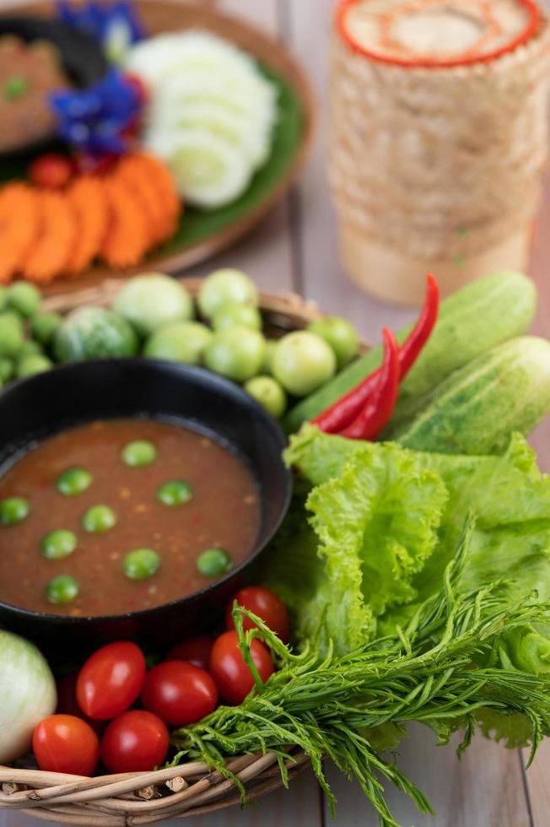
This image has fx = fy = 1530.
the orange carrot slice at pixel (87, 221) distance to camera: 0.77 meters.
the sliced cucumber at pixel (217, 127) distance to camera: 0.81 meters.
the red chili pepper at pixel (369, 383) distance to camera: 0.59 meters.
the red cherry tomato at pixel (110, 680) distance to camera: 0.52 meters.
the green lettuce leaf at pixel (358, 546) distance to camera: 0.54 meters.
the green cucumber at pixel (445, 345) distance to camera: 0.61 meters.
